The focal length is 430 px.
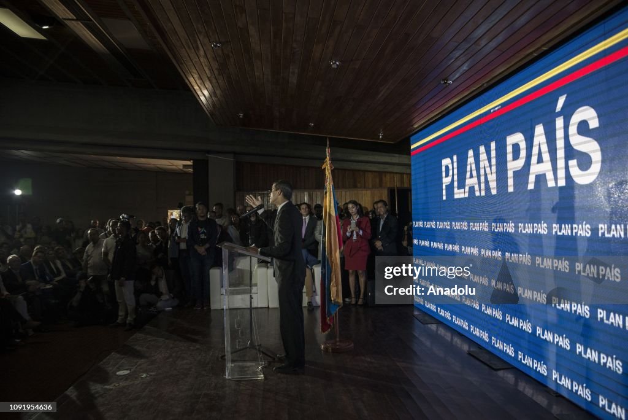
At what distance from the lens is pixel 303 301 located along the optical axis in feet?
22.6

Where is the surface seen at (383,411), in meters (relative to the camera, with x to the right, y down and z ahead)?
(0.50, 1.45, 3.08)

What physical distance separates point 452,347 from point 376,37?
3.27 metres

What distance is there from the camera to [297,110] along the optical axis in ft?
20.4

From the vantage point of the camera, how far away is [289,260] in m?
3.83

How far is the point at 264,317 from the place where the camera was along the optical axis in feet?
20.6

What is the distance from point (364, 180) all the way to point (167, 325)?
747cm

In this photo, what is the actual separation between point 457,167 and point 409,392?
9.31 feet

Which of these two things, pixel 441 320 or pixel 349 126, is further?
pixel 349 126

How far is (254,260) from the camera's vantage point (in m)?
4.36

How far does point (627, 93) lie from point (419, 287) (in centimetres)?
428

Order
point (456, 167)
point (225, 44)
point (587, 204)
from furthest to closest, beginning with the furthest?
point (456, 167), point (225, 44), point (587, 204)

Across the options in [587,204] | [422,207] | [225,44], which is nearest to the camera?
[587,204]

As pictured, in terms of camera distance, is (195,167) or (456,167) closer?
(456,167)

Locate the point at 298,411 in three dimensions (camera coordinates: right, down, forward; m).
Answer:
(-0.11, 1.46, 3.11)

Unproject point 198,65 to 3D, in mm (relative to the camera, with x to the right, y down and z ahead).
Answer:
(-1292, -1614, 4785)

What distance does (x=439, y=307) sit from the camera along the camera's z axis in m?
5.75

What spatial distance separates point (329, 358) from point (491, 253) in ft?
6.46

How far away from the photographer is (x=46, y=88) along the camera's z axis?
33.3 ft

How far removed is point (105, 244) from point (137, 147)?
488 cm

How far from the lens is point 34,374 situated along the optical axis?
407 cm

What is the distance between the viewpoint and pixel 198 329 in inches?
222

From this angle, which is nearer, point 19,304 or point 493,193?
point 493,193
